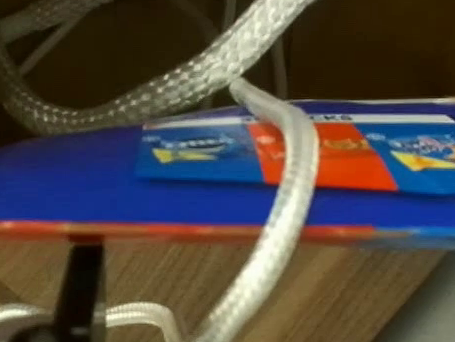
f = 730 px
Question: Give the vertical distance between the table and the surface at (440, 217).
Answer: It's 22.4cm up.

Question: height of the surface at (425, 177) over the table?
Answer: It's 21.1cm up.

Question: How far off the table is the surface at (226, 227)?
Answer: Its height is 22.6cm.

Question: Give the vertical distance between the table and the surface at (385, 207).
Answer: It's 22.0cm up.

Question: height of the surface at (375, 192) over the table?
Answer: It's 21.5cm up.

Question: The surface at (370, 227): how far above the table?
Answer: It's 22.6cm up.

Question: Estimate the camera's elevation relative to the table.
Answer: It's 35.7cm up.

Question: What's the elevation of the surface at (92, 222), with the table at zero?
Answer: It's 22.4cm up.

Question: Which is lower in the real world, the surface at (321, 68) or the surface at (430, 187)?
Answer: The surface at (321, 68) is lower.

